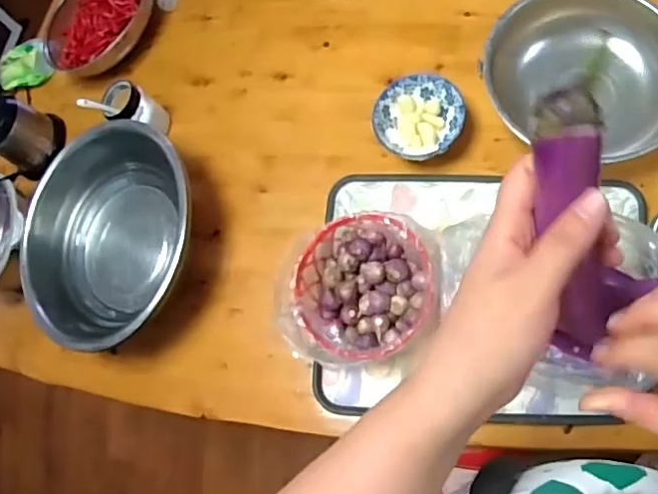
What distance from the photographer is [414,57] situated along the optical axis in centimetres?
82.3

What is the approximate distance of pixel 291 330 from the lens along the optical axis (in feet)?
2.206

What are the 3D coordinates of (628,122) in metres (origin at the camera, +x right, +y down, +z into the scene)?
(0.364, -0.162, 0.692)

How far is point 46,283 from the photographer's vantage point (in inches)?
32.33

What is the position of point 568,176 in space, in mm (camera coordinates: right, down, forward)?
(110, -34, 270)

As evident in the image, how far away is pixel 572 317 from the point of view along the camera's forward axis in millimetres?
331

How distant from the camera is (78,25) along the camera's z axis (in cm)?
100.6

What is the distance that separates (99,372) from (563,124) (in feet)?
2.500

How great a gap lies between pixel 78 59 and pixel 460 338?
0.921 m

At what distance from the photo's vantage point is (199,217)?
871 millimetres

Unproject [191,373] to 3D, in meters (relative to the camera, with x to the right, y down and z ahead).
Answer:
(-0.193, 0.161, 0.806)

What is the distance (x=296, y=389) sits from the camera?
29.95 inches

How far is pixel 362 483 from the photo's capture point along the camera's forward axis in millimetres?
316

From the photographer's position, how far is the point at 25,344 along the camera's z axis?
828 mm
